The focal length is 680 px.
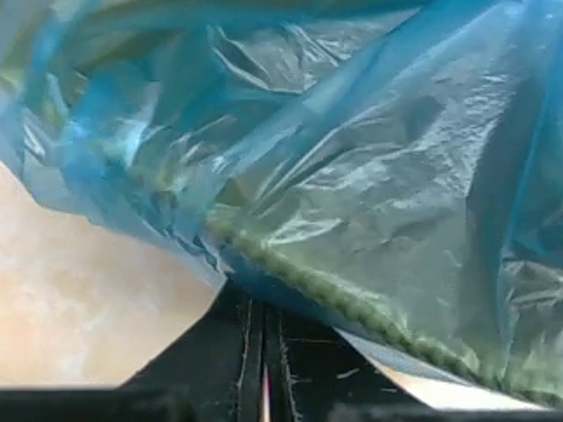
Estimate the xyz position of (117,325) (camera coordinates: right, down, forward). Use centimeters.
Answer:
(-9.6, 6.7, 39.5)

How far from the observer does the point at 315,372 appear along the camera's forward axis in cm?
8.5

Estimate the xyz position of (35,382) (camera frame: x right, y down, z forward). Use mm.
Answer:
(-143, 99, 391)

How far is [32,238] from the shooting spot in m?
0.41

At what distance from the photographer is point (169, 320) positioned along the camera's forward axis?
0.39m

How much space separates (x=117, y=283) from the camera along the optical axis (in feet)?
1.31

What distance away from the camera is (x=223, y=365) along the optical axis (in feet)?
0.29

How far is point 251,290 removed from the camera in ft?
0.39

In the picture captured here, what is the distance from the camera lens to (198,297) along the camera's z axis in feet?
1.29

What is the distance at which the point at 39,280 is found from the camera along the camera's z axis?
0.41 m

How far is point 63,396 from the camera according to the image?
35 mm
